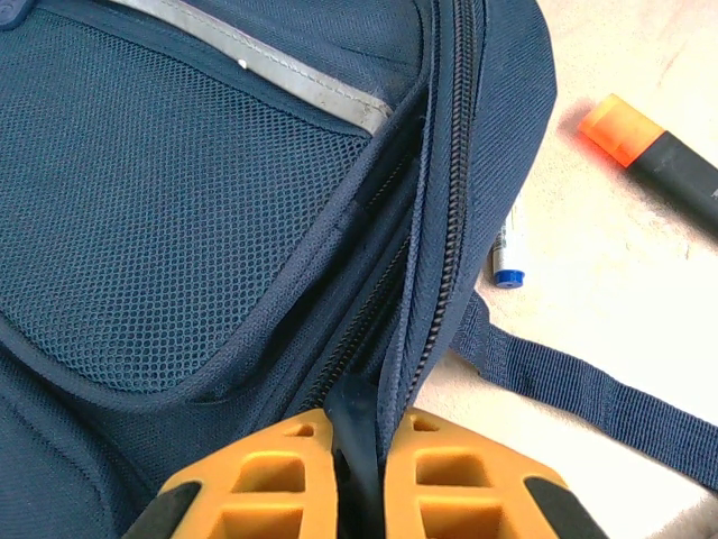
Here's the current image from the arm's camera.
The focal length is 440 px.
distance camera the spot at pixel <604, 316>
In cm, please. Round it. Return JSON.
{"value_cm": 20}
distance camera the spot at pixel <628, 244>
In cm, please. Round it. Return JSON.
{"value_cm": 21}
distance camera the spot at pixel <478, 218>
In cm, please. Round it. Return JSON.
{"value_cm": 9}
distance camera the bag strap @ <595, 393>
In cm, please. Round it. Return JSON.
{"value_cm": 19}
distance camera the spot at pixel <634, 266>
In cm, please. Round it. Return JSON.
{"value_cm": 21}
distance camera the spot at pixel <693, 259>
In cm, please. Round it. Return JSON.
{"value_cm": 21}
